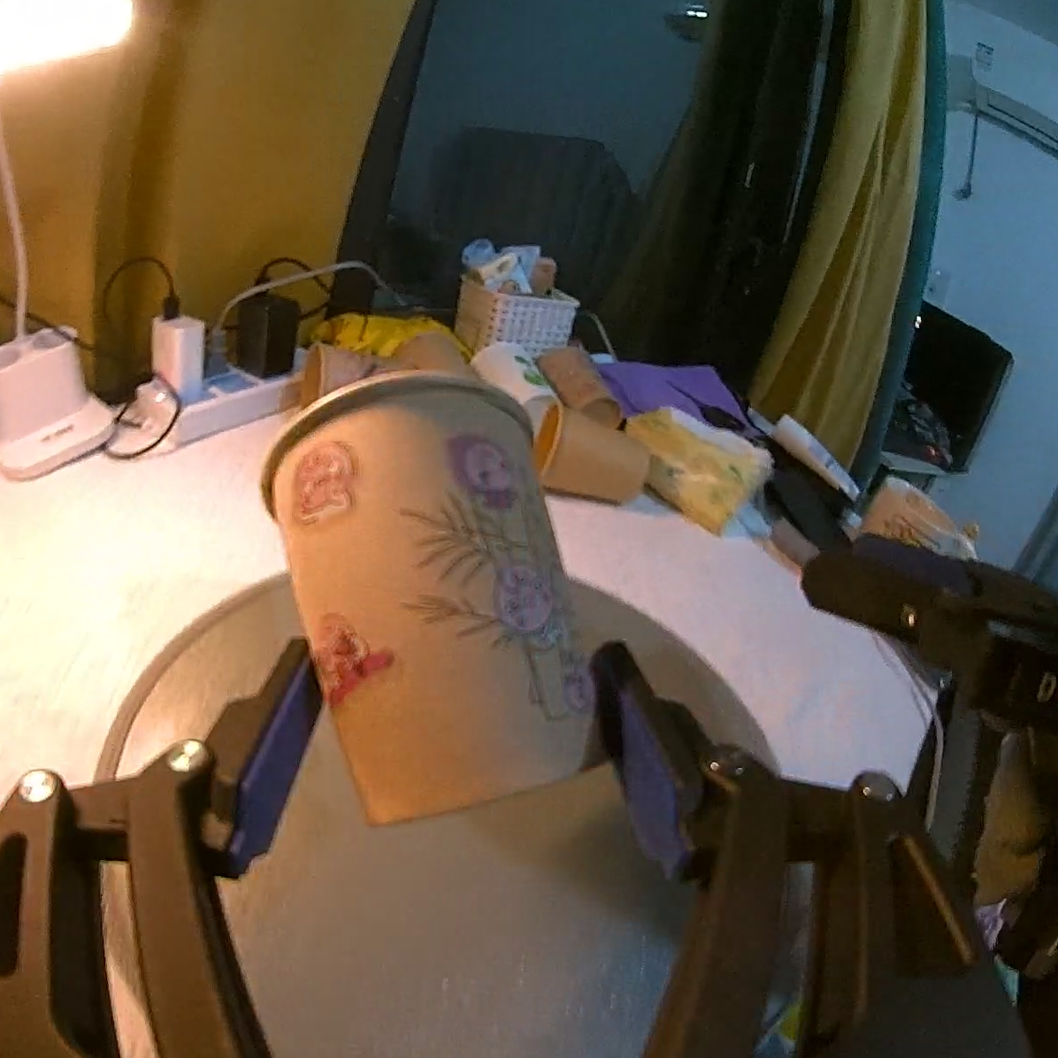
**Question:** Edge to edge, how wide is the tan paper cup?
**Answer:** Just about 57 millimeters.

**Question:** Distance from camera: which is greater, the tan paper cup or the lit desk lamp?
**Answer:** I think the lit desk lamp.

**Question:** Please compute the straight-line distance between the round grey mat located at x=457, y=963 and the lit desk lamp located at x=42, y=424.
**Answer:** Looks like 429 millimeters.

